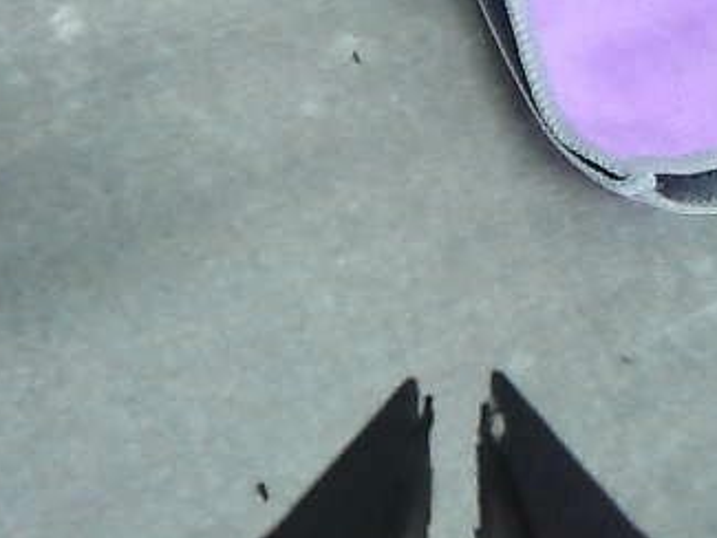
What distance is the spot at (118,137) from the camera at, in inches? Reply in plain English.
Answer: From the viewpoint of this photo, the spot at (118,137) is 11.2 inches away.
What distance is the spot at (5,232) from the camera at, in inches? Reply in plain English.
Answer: From the viewpoint of this photo, the spot at (5,232) is 10.9 inches away.
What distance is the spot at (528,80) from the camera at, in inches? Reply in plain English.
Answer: From the viewpoint of this photo, the spot at (528,80) is 11.4 inches away.
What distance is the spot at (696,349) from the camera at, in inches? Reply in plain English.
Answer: From the viewpoint of this photo, the spot at (696,349) is 12.2 inches away.
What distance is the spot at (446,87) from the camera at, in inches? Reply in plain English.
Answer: From the viewpoint of this photo, the spot at (446,87) is 11.8 inches away.
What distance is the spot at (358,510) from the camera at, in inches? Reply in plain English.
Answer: From the viewpoint of this photo, the spot at (358,510) is 3.8 inches away.
